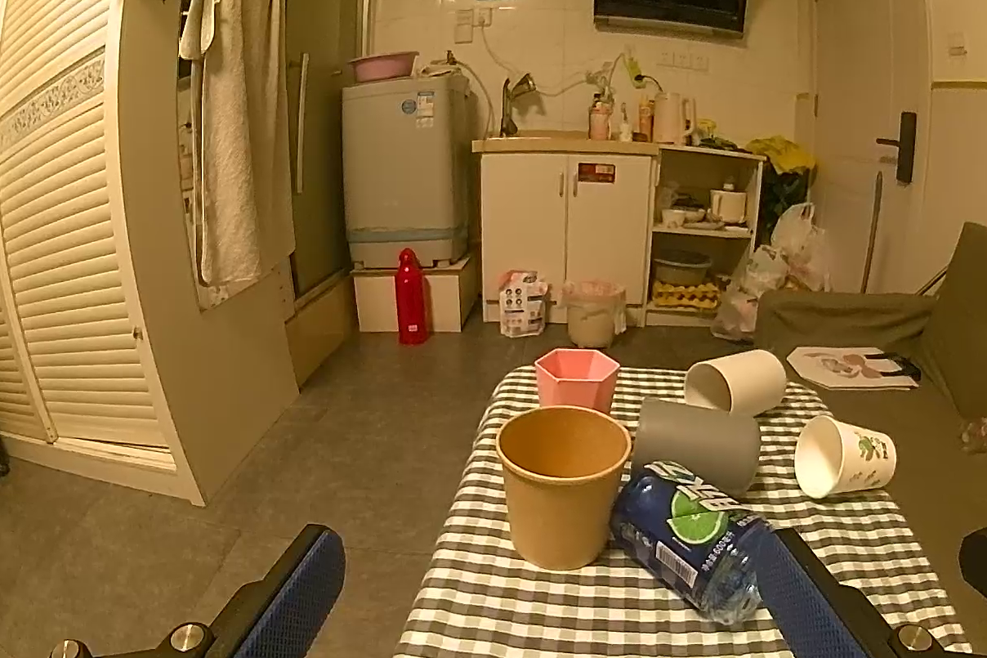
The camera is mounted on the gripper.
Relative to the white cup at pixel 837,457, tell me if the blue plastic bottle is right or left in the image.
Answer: left
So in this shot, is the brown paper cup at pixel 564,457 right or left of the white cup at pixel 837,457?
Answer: left
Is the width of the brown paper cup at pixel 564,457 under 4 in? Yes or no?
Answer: yes
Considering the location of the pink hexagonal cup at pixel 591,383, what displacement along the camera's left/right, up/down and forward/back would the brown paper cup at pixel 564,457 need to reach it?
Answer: 0.9 in right, then 2.1 in up, then 0.8 in forward
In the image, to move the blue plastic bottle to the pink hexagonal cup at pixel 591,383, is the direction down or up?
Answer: up
